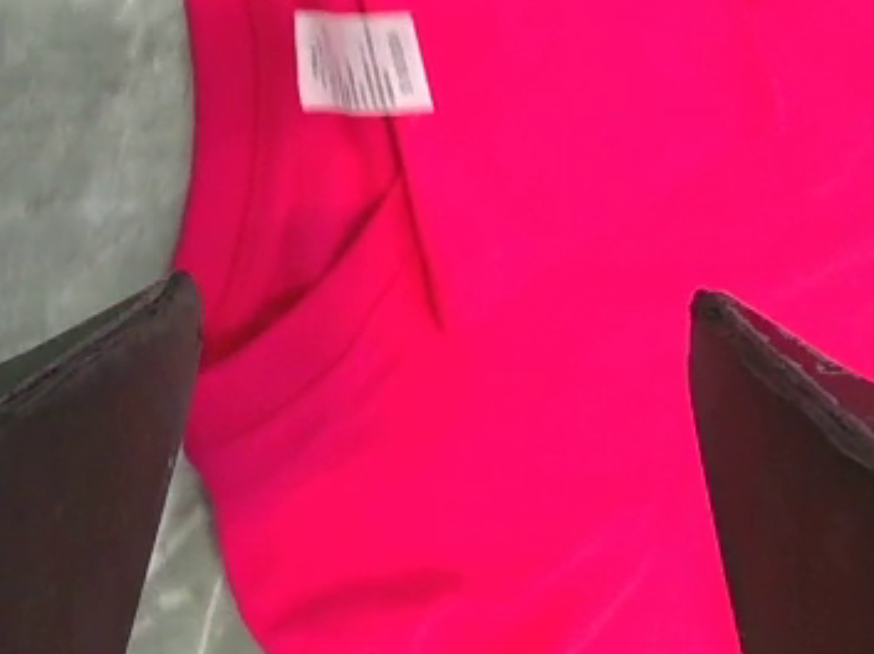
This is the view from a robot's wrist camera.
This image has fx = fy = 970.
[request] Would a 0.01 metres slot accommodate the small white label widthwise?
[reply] No.
